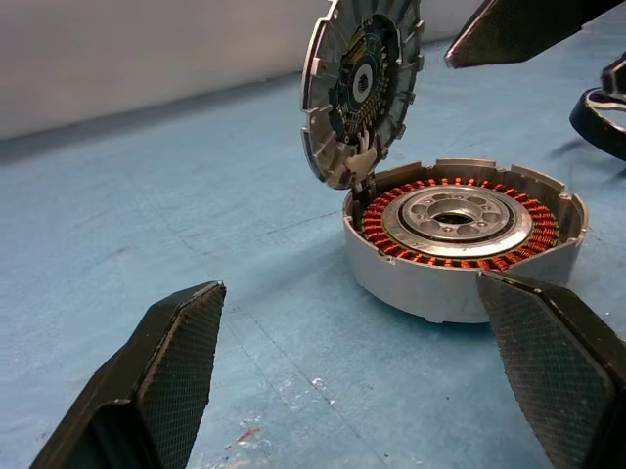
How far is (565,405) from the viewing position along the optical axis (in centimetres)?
6.8

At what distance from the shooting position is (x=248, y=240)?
21.8 centimetres

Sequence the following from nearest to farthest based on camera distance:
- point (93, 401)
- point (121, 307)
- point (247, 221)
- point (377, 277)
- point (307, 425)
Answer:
point (93, 401) → point (307, 425) → point (377, 277) → point (121, 307) → point (247, 221)

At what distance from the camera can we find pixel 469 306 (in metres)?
0.14

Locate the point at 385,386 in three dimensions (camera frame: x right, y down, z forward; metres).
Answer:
(0.025, 0.050, 0.130)

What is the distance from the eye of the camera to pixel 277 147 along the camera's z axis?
344mm

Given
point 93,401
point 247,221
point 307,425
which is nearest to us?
point 93,401

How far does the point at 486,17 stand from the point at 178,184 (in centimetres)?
24.1

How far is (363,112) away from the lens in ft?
0.56

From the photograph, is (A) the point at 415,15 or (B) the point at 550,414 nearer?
(B) the point at 550,414

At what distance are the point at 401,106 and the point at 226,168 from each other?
0.17m

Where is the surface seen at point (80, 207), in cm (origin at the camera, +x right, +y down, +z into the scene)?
(-17.9, -2.6, 29.0)

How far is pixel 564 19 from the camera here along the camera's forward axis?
139mm

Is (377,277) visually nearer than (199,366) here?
No

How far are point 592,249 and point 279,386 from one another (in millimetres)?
155

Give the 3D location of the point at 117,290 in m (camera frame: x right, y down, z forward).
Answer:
(-0.100, 0.025, 0.195)

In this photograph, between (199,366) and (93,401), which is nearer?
(93,401)

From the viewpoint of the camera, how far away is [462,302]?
135 mm

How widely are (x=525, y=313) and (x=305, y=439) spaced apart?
0.248 feet

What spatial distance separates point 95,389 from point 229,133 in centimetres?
36.8

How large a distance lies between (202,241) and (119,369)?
163 millimetres

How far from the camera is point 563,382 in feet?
0.23

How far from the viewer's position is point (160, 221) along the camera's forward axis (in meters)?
0.25
